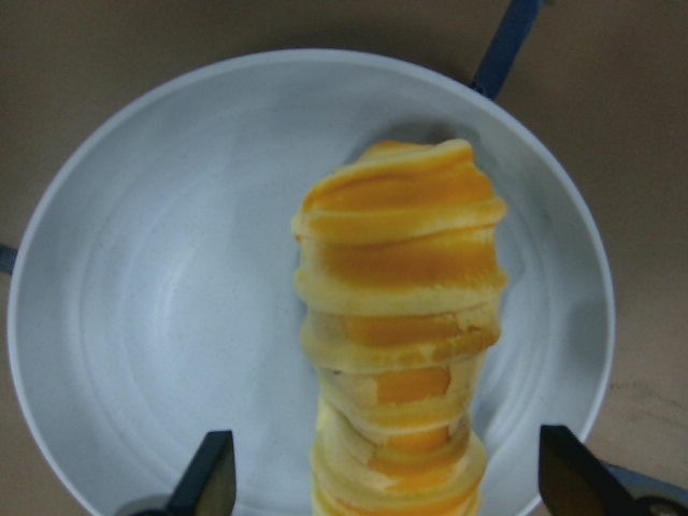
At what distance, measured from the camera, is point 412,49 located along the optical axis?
0.535 ft

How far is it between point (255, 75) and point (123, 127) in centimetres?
4.0

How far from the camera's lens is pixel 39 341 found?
0.17 m

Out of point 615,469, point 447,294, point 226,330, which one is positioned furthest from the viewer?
point 615,469

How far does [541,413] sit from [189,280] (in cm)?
14.1

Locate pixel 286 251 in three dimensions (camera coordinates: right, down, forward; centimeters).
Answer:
(-2.2, -0.3, 18.2)

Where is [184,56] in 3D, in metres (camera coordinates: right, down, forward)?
(-0.052, -0.066, 0.162)

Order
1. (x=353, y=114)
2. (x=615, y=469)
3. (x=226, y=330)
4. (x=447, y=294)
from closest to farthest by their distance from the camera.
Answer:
(x=447, y=294)
(x=353, y=114)
(x=226, y=330)
(x=615, y=469)

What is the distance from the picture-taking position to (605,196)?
0.592ft

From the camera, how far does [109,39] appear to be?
0.523 ft

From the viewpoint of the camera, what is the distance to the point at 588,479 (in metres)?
0.12

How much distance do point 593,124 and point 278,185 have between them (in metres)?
0.11

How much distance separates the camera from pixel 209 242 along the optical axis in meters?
0.18

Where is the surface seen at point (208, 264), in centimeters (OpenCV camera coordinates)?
(-5.0, 0.2, 18.3)

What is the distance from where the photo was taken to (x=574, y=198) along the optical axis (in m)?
0.15

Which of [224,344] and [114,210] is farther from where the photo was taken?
[224,344]

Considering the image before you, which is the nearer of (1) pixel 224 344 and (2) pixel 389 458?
(2) pixel 389 458

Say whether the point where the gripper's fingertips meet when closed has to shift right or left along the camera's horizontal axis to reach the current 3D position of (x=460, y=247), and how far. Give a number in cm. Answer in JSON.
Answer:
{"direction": "right", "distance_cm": 2.0}

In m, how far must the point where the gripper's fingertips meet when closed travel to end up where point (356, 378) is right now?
0.03

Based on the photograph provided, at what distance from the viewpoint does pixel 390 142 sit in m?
0.15

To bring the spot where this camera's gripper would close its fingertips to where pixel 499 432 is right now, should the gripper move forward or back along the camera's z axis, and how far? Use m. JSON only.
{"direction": "forward", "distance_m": 0.038}

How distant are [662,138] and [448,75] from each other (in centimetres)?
8.0

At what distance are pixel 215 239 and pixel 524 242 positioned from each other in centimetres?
11.0

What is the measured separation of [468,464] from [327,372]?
5.4cm

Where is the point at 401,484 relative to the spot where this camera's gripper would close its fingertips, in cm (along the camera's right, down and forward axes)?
(0.5, 1.0, -1.0)

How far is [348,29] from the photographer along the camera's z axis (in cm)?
16.1

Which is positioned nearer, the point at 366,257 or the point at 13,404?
the point at 366,257
